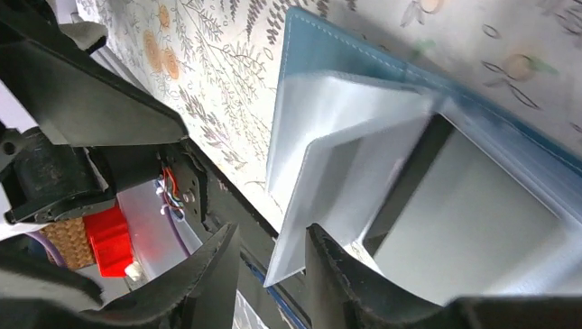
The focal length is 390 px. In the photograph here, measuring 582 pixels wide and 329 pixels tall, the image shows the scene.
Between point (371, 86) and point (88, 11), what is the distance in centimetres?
48.5

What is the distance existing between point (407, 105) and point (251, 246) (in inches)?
9.07

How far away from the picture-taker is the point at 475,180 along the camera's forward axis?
13.5cm

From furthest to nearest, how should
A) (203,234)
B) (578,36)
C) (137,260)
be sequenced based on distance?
(137,260) → (203,234) → (578,36)

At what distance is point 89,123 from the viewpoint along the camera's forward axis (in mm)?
169

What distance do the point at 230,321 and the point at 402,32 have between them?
12.3 cm

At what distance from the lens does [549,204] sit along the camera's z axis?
0.388 ft

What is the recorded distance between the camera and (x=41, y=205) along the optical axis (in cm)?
33.0

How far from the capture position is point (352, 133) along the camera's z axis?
0.13 meters

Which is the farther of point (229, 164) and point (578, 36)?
point (229, 164)

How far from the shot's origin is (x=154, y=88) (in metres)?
0.40

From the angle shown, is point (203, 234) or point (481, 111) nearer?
point (481, 111)

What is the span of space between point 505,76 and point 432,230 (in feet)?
0.20

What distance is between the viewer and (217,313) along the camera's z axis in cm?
9.4

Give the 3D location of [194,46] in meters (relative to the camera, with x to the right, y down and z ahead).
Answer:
(-0.073, -0.089, 0.295)

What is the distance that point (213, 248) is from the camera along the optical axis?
111 mm

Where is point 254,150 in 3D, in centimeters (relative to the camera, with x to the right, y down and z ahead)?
(-2.7, -0.9, 27.9)

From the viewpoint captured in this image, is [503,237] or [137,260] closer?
[503,237]

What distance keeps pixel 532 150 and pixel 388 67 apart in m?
0.06

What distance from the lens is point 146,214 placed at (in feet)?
2.08

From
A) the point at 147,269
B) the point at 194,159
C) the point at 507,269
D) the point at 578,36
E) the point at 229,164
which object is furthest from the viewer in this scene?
the point at 147,269

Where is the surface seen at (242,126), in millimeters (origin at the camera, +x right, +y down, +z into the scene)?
(-35, -27, 280)

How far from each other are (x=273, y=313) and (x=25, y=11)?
0.938 feet
